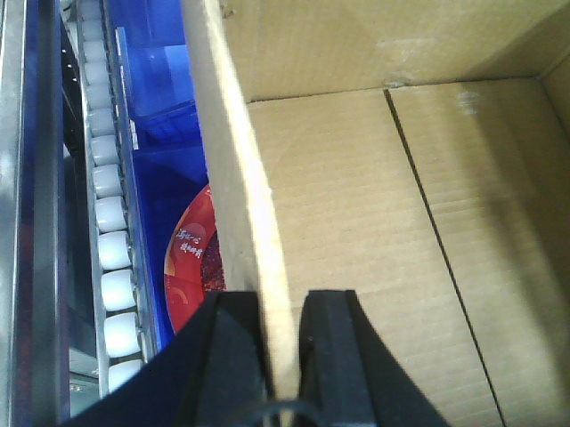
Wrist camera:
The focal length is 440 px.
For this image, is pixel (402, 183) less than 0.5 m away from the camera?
yep
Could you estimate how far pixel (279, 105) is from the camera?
about 0.339 m
